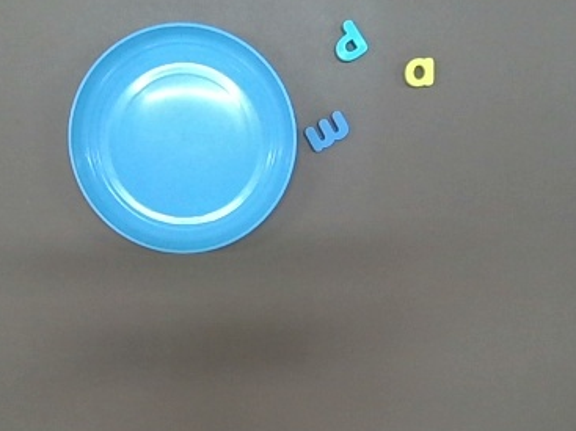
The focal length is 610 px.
The camera is separated from the point at (x=288, y=351) by 59 cm.
From where the picture was taken, the point at (x=339, y=298) is about 59 cm away.
The range from the camera to the point at (x=124, y=96) is 53 cm.
In this image, the depth of the point at (x=382, y=235) is roughly 58 cm.
